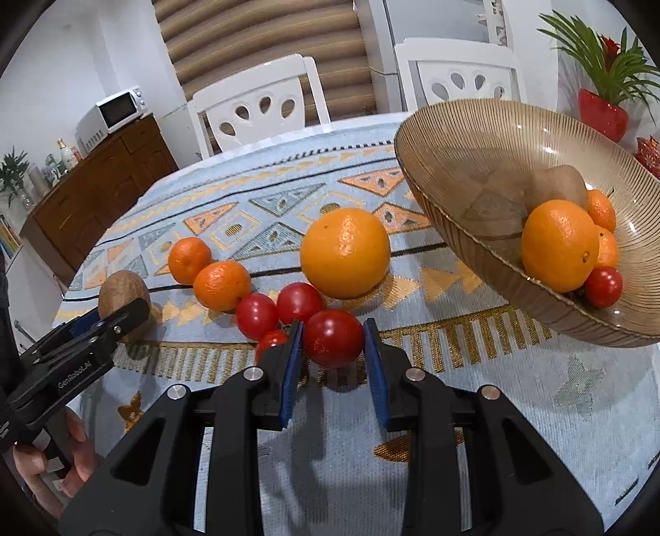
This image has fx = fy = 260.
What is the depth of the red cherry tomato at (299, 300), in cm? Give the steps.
Real size ≈ 2.7 cm
Opposite edges: (279, 316), (315, 289)
Size in the image = √((315 - 279)² + (316 - 289)²) = 45 px
Distance = focal length × real size / size in the image = 260 × 2.7 / 45 = 15.6 cm
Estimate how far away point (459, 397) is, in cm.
6.7
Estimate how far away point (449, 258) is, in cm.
16.5
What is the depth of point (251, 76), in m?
0.503
